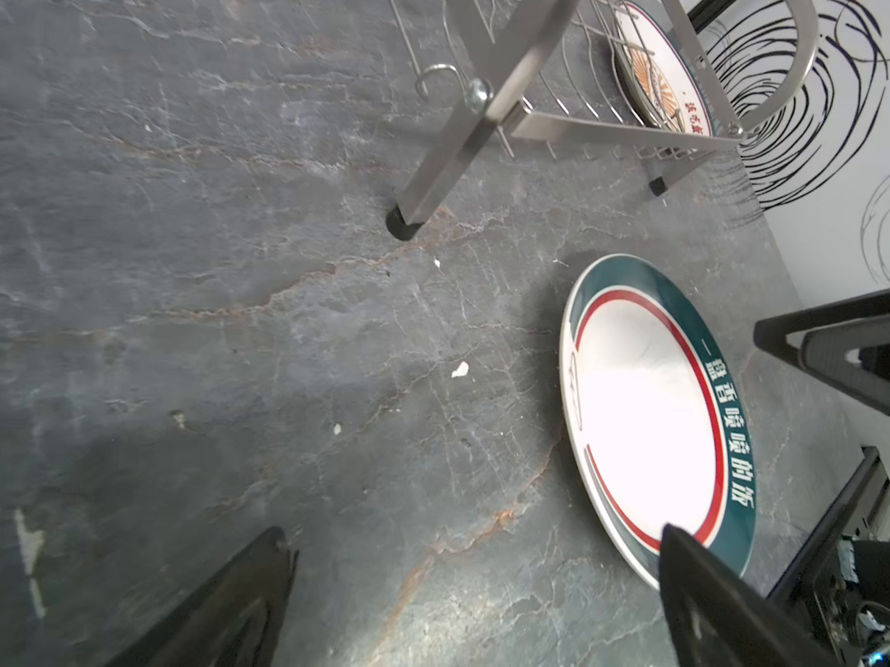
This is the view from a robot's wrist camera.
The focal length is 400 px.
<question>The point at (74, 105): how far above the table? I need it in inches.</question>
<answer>Around 0.0 inches</answer>
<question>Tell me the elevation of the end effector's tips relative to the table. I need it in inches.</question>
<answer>Around 2.9 inches</answer>
